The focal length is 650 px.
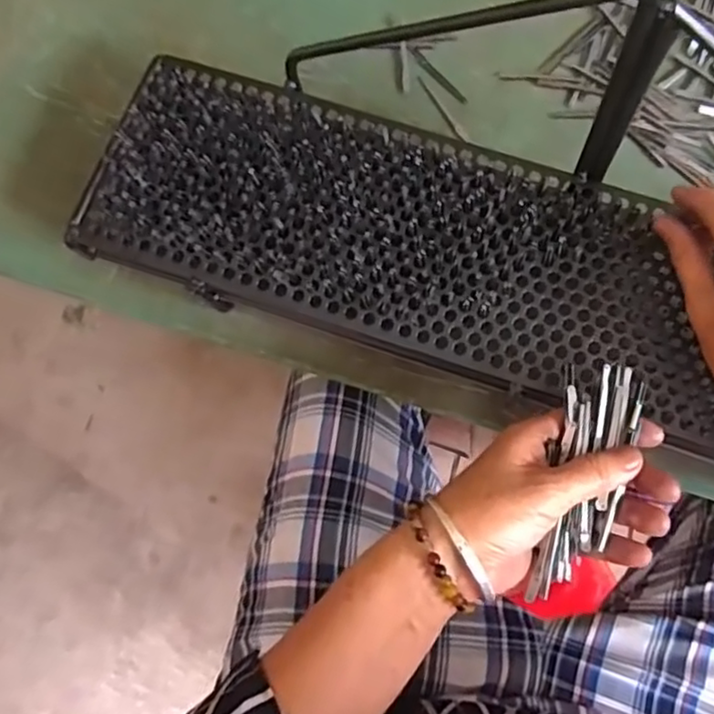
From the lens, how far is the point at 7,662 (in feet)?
3.832

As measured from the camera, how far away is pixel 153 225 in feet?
1.429

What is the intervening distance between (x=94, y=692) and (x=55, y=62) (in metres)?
0.976

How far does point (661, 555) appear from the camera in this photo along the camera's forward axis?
0.511 metres

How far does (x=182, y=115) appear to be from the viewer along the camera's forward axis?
0.443 meters

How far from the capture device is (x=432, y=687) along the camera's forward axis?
0.448 m

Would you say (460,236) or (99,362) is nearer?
(460,236)

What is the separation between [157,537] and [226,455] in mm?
162

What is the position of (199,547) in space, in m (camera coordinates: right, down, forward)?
(-0.244, 0.306, 1.137)

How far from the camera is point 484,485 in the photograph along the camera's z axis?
31.2cm

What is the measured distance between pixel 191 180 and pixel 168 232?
3.7cm

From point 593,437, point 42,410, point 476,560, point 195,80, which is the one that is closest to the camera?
point 476,560

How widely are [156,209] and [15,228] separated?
0.592 feet

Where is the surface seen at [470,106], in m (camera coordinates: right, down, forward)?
(0.091, -0.198, 0.490)

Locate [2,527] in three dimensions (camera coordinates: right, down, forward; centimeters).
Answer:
(-57.3, 27.8, 121.9)

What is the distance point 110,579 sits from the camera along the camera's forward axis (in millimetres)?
1134

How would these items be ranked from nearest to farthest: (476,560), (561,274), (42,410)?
(476,560) → (561,274) → (42,410)

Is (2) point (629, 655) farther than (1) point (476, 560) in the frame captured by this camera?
Yes

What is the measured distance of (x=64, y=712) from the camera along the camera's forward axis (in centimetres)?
115.1

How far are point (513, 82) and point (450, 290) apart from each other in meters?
0.212

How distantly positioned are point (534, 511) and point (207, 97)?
337 millimetres

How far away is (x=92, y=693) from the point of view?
1.143 meters

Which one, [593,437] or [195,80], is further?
[195,80]
